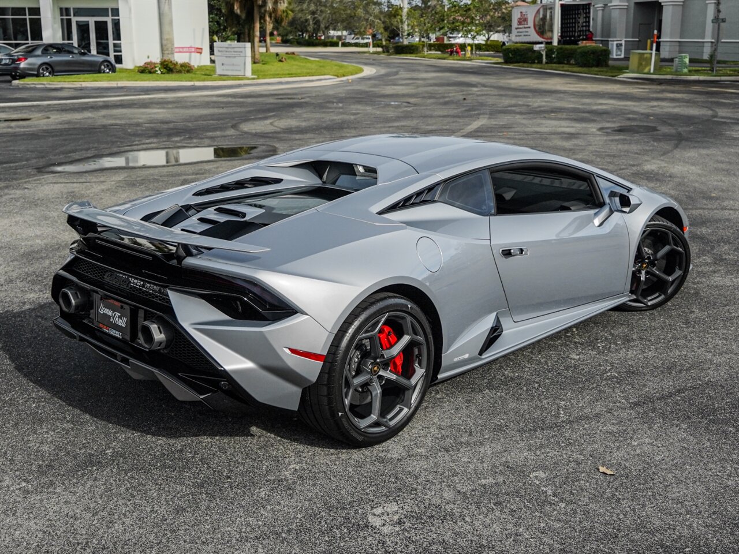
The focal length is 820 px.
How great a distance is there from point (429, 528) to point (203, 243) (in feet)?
5.26

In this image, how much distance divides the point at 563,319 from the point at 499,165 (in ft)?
3.57

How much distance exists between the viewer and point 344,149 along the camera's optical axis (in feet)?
17.3

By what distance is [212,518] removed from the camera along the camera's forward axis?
351 cm

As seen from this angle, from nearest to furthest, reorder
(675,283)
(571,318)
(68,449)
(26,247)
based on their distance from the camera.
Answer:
(68,449) < (571,318) < (675,283) < (26,247)

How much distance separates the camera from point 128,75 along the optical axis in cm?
3453

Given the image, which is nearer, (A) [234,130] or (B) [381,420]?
(B) [381,420]

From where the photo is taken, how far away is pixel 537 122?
1858 centimetres

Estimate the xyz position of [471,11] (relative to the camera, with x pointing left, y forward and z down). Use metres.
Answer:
(-9.53, 76.75, -24.87)

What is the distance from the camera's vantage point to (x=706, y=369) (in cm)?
515

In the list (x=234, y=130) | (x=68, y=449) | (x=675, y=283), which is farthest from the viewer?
(x=234, y=130)

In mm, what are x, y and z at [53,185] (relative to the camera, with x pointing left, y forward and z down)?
(4295, 11148, -1243)

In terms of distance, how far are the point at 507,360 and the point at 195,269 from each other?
238 centimetres

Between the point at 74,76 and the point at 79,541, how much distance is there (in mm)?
32591

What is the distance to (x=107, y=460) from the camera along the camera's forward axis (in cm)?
398

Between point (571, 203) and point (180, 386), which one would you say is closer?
point (180, 386)

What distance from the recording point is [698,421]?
14.5 feet

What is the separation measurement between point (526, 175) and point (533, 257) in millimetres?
939

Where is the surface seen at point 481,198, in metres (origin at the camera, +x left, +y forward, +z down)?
(-0.65, 4.78, -0.46)

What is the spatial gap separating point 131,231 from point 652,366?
10.8ft

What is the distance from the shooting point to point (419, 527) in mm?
3463

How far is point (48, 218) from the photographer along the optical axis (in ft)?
30.1

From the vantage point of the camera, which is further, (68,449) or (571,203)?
(571,203)
